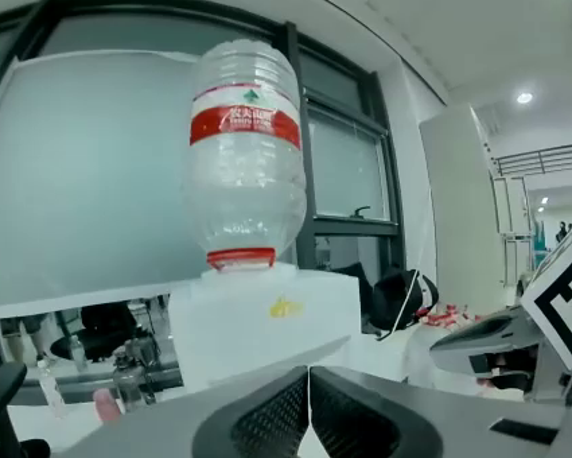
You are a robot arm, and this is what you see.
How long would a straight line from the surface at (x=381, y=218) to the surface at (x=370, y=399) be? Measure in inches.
60.3
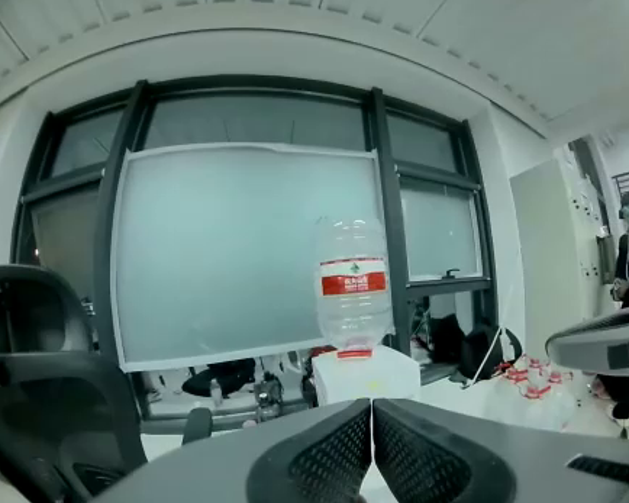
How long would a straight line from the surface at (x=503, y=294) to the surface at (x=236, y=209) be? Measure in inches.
75.1
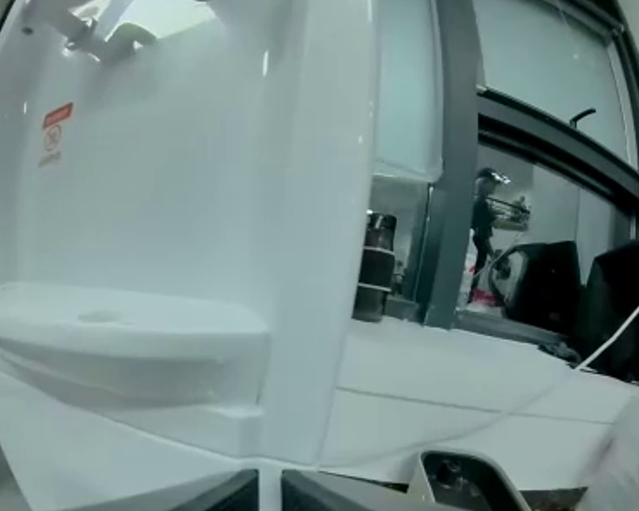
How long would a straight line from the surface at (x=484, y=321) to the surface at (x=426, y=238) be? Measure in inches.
11.2
